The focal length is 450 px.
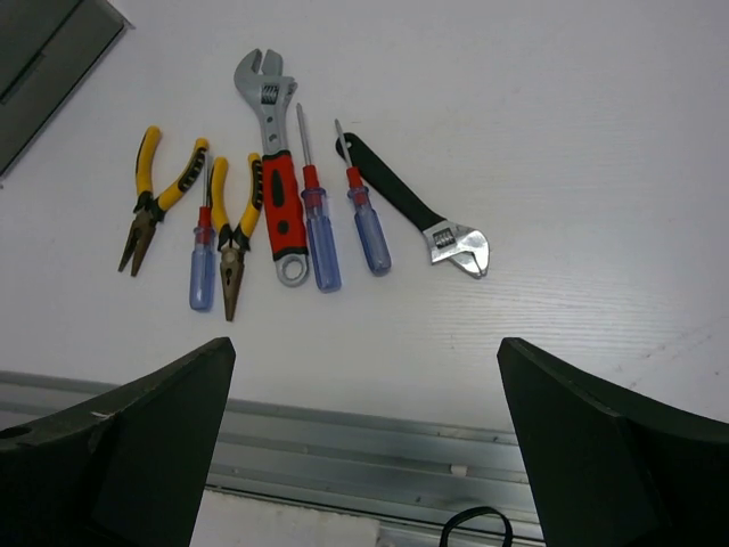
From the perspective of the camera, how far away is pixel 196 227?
1.488ft

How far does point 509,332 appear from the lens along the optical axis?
0.366 m

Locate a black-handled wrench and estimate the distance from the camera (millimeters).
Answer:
(393,188), 403 millimeters

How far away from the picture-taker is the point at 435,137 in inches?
16.17

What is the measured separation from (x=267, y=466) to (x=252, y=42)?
43.0 centimetres

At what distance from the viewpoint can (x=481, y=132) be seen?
402 millimetres

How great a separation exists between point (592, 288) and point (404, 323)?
0.155 metres

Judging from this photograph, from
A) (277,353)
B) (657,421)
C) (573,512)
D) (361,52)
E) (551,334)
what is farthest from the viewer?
(361,52)

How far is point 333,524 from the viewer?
0.363 meters

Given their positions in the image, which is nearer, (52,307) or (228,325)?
(228,325)

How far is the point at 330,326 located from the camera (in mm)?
402

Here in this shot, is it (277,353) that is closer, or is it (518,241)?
(518,241)

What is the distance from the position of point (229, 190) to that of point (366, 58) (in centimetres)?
19.0

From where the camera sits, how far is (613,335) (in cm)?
34.8

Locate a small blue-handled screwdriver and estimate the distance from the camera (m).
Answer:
(202, 279), 0.427 m

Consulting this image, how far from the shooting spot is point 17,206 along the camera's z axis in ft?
1.696

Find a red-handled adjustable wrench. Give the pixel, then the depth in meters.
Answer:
(283, 205), 0.419 meters

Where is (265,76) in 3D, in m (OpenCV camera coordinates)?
(-0.106, -0.203, 0.454)

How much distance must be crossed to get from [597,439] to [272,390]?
353 mm

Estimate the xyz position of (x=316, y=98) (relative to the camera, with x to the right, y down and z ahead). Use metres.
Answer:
(-0.054, -0.179, 0.448)
